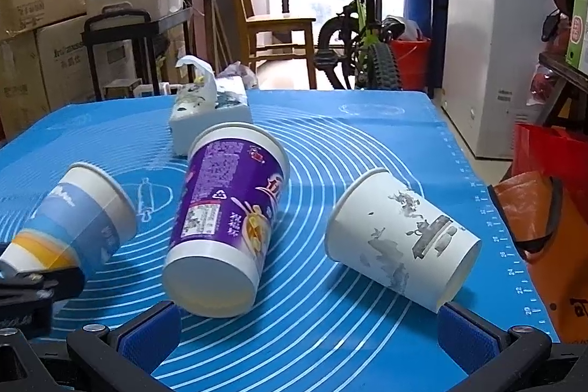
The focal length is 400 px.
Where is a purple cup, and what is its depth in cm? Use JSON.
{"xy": [227, 222], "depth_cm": 21.8}
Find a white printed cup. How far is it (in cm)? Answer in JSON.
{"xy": [397, 240], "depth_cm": 21.7}
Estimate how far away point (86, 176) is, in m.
0.218
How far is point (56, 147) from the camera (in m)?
0.480
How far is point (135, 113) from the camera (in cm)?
56.8
